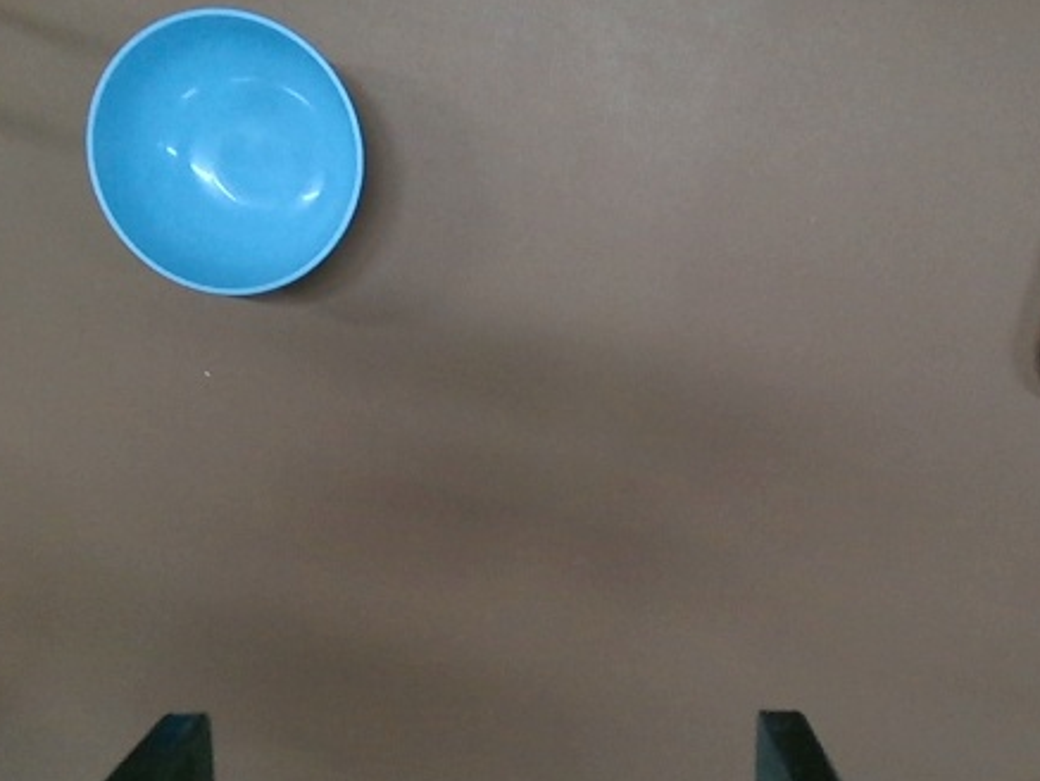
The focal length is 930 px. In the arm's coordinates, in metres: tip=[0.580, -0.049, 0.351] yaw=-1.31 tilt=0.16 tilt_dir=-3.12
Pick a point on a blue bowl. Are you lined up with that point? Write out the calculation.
Blue bowl: pixel (222, 127)
Where the gripper would land: (550, 338)
Gap right in the image ≈ -0.167 m
Gap up in the image ≈ 0.116 m
Image right, in the arm's axes = (cos(yaw), sin(yaw)) = (cos(-1.31), sin(-1.31)) = (0.258, -0.966)
Image up, in the arm's axes = (-sin(yaw), cos(yaw)) = (0.966, 0.258)
Move = gap right × image right + gap up × image up = -0.167 × (0.258, -0.966) + 0.116 × (0.966, 0.258) = (0.069, 0.191) m
Target = tip + move = (0.580, -0.049) + (0.069, 0.191) = (0.649, 0.142) m
Length of the move = √(0.069² + 0.191²) = 0.203 m
Lined up (within 0.02 m)? 0.203 ≥ 0.02, so no
